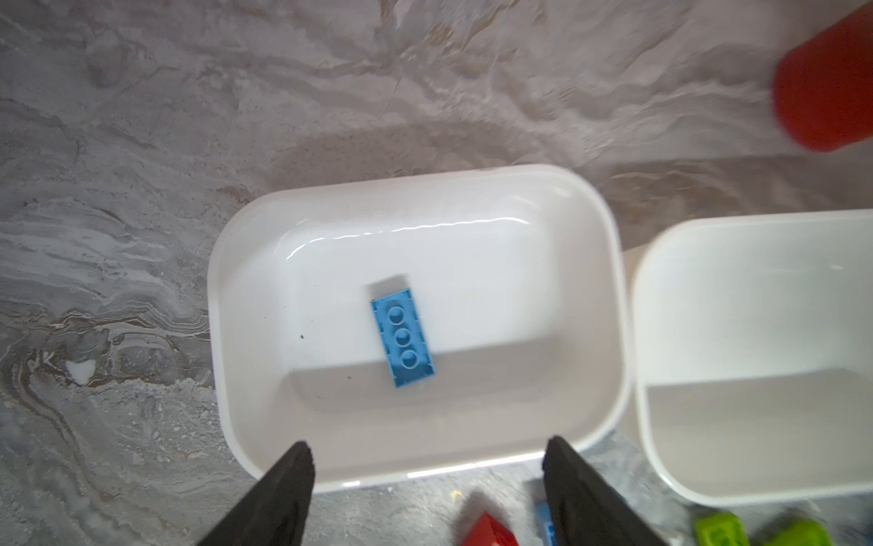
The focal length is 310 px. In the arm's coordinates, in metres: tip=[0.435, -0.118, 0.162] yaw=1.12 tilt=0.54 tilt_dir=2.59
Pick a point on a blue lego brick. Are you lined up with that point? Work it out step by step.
Blue lego brick: pixel (395, 313)
Where the gripper would land: (417, 364)
Offset right in the picture ≈ -0.016 m
Offset up in the picture ≈ 0.036 m
Picture right, in the arm's axes = (cos(yaw), sin(yaw)) = (cos(1.12), sin(1.12)) = (0.436, 0.900)
Picture up, in the arm's axes = (-sin(yaw), cos(yaw)) = (-0.900, 0.436)
Move = offset right · picture right + offset up · picture up = -0.016 · (0.436, 0.900) + 0.036 · (-0.900, 0.436) = (-0.039, 0.001) m
New position = tip + move = (0.435, -0.118) + (-0.039, 0.001) = (0.396, -0.117) m
Length of the move = √((-0.039)² + 0.001²) = 0.039 m
Lined up (within 0.02 m)? 0.039 ≥ 0.02, so no
